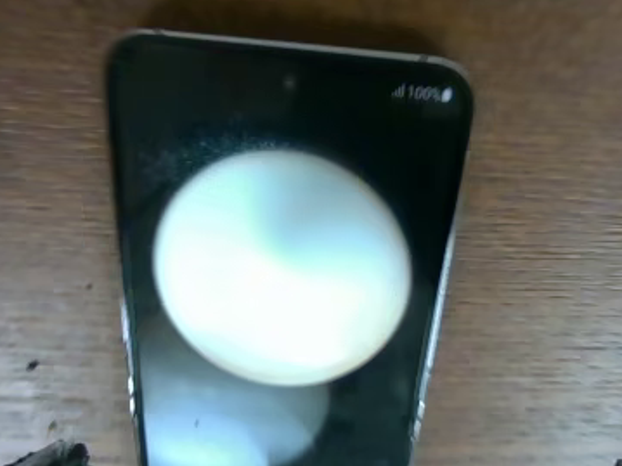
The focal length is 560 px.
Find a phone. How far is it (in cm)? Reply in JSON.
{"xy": [291, 142], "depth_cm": 11.0}
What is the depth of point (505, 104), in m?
0.116
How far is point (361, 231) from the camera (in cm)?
11.8
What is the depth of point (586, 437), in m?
0.151
